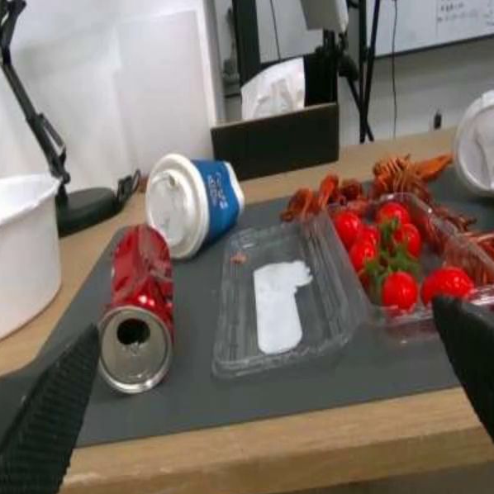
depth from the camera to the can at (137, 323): 11.5 inches.
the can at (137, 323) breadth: 1.9 inches.
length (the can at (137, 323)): 5.3 inches.
